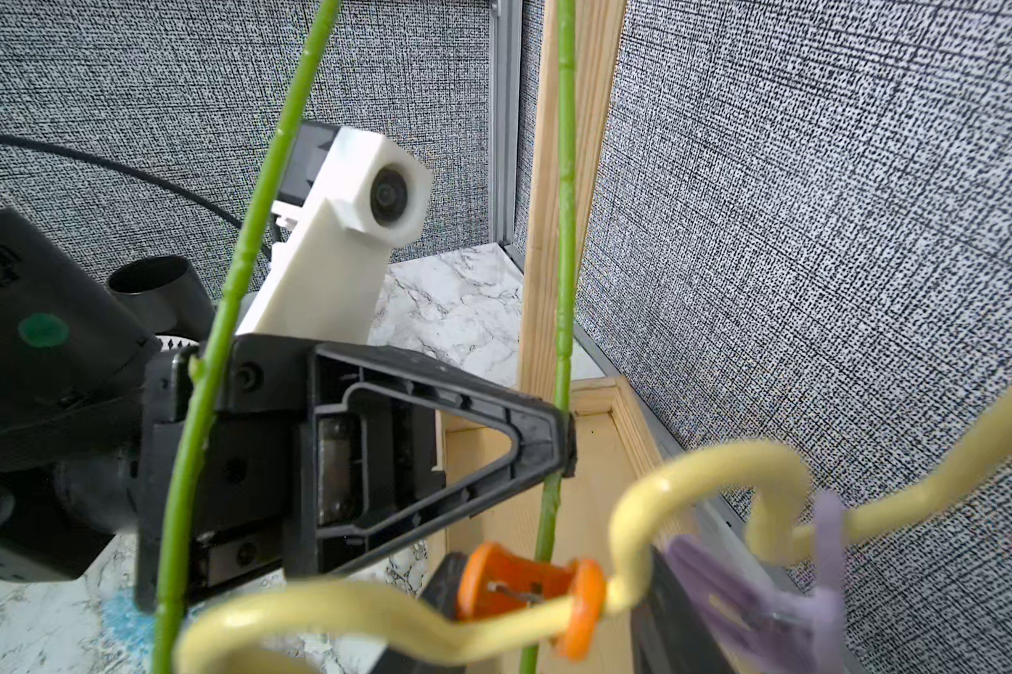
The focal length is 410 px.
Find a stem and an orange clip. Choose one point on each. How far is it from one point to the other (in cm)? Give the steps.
Stem: pixel (208, 371), depth: about 10.1 cm
Orange clip: pixel (487, 594), depth: about 8.2 cm
Offset in the image plane: about 8.2 cm
Depth offset = 10.1 - 8.2 = 1.9 cm
Total distance = sqrt(offset in the image plane^2 + depth offset^2) = sqrt(8.2^2 + 1.9^2) = 8.4 cm
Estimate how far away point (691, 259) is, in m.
0.462
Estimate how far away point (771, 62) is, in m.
0.333
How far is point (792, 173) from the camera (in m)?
0.339
